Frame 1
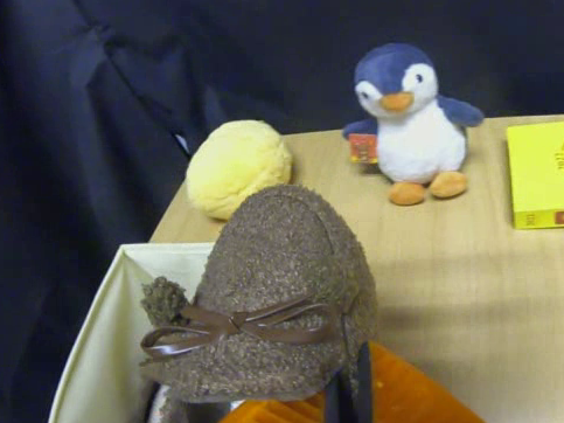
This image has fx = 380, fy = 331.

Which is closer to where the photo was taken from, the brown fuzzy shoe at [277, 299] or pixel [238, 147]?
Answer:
brown fuzzy shoe at [277, 299]
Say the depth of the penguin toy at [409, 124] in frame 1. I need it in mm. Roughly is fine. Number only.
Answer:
441
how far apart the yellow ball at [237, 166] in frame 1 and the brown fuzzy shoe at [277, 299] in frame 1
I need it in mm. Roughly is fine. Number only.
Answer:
405
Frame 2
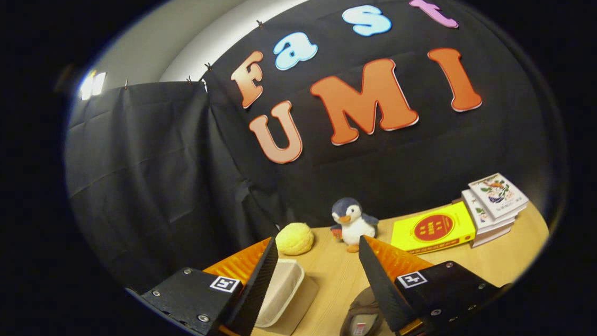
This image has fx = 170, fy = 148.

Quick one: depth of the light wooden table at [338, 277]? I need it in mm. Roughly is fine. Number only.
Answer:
434
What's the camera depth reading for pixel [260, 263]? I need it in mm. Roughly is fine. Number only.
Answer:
100
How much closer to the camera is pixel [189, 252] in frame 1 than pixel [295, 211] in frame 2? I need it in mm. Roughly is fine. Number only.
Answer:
719
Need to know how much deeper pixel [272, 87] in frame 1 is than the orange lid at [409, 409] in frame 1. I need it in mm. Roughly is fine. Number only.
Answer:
704
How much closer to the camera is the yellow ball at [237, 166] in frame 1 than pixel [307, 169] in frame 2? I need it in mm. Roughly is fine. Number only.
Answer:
343
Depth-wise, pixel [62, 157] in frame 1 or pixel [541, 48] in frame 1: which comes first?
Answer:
pixel [541, 48] in frame 1
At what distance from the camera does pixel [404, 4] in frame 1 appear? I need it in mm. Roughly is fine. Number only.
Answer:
512
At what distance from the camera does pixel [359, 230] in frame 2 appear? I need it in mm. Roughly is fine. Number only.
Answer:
520
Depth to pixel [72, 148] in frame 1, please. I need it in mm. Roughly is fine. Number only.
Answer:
842
